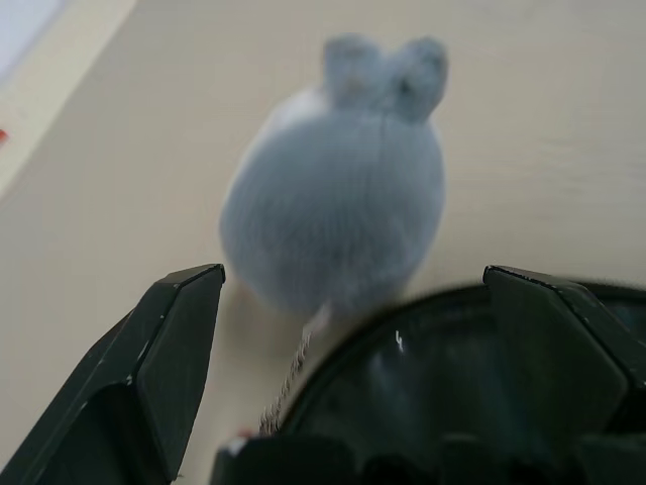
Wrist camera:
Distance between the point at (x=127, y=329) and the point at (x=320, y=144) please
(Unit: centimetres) 6.7 cm.
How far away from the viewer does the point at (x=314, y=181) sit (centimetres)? 10.9 cm.
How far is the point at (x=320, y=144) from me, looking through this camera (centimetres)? 10.9 cm.
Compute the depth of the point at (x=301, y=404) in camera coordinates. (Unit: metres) 0.136 m.
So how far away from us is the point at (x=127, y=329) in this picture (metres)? 0.068 m.
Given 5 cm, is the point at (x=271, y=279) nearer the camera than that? No.
